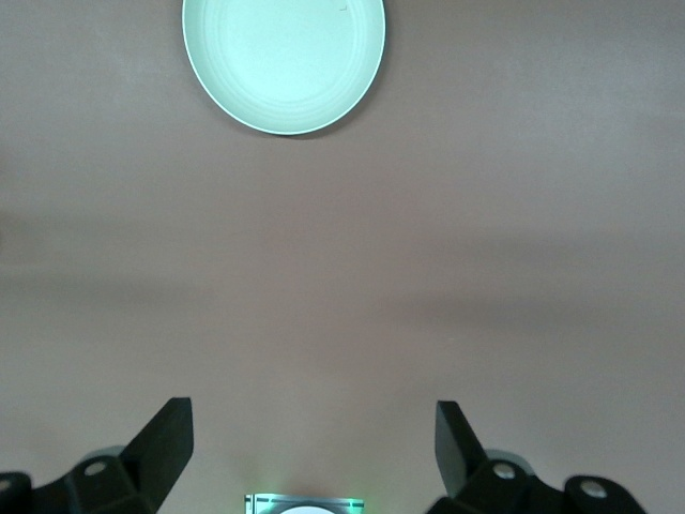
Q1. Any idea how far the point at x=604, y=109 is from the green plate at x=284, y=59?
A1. 39.4 centimetres

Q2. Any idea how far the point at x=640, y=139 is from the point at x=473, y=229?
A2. 23.2 centimetres

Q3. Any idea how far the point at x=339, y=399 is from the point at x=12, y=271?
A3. 49.1 centimetres

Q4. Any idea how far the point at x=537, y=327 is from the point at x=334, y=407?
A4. 31.6 centimetres

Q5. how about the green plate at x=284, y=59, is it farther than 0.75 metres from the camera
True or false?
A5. false

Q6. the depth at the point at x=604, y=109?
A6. 50.5 centimetres

